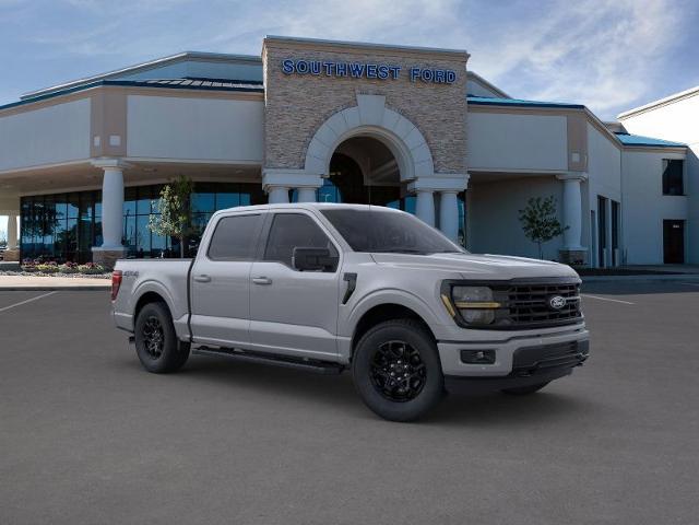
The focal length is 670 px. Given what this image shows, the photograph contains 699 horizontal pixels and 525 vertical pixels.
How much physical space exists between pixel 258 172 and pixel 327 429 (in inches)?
1185

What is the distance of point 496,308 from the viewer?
218 inches

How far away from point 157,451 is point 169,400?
1.76 metres

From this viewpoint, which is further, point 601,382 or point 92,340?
point 92,340

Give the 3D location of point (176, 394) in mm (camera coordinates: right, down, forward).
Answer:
(-1789, 1360, 6938)

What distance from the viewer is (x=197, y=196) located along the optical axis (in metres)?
36.8

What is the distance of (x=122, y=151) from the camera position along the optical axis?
30.2 meters

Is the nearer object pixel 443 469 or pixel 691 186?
pixel 443 469

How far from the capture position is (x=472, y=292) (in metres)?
5.56

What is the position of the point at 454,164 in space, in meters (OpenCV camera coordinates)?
(4.94, -4.58, 31.45)

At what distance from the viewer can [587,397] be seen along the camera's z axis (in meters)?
6.73

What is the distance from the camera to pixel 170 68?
42.6 metres

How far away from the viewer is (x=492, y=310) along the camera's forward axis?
5.55 meters

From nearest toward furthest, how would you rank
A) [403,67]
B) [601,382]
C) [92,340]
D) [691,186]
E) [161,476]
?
[161,476] < [601,382] < [92,340] < [403,67] < [691,186]

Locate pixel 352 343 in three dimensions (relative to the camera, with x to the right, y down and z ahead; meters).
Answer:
(0.02, 0.74, 6.13)

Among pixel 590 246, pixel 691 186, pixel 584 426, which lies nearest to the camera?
pixel 584 426

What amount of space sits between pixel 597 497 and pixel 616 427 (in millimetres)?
1772

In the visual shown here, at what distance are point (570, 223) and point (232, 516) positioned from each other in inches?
1294

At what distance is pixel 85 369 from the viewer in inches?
328

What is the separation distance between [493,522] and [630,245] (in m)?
44.9

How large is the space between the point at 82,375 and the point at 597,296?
16245mm

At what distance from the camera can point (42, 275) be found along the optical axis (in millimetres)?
32156

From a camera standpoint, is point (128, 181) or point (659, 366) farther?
point (128, 181)
